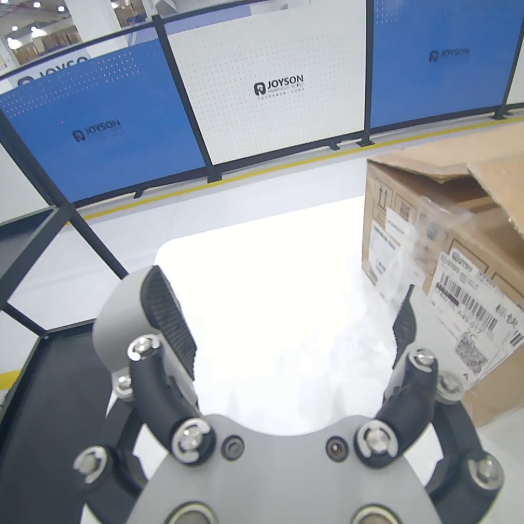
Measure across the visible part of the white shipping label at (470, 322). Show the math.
Actual size: about 7.8 cm
Opposite edges: (433, 278), (503, 360)
Size in pixels = sqrt((503 - 433)^2 + (360 - 278)^2) = 108 px
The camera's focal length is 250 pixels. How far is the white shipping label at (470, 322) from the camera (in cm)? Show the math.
Distance from the camera = focal length * actual size / size in pixels = 250 * 7.8 / 108 = 18.1 cm
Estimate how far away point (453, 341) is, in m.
0.210
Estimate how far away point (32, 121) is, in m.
1.716
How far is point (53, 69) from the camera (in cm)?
158.3
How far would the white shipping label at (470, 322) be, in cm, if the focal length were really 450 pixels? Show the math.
Distance from the camera = focal length * actual size / size in pixels = 450 * 7.8 / 108 = 32.5 cm
